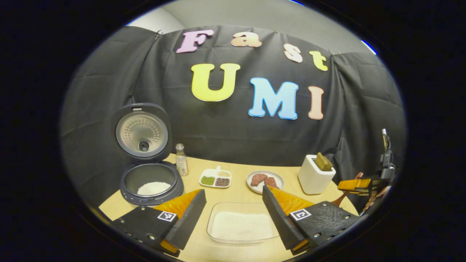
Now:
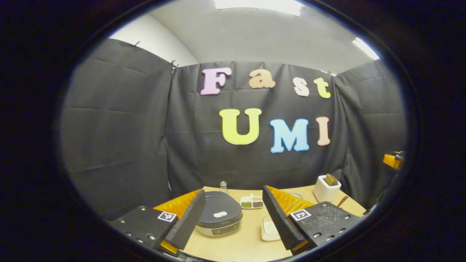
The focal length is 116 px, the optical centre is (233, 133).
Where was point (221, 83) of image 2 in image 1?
[200, 42]
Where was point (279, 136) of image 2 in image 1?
[260, 97]
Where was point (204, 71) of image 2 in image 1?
[185, 34]
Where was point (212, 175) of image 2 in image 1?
[177, 138]
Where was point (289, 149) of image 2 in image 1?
[271, 114]
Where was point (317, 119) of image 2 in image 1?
[310, 88]
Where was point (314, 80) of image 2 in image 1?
[310, 52]
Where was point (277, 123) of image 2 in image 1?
[259, 82]
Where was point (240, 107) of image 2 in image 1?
[216, 62]
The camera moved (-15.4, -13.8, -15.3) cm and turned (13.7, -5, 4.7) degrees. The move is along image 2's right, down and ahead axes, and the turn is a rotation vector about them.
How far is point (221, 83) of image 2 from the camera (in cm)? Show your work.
Same point in image 1: (200, 42)
Lens distortion: too large to triangulate
Depth ≈ 96.4 cm
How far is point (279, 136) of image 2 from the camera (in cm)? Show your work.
Same point in image 1: (260, 97)
Lens distortion: too large to triangulate
Depth ≈ 92.4 cm
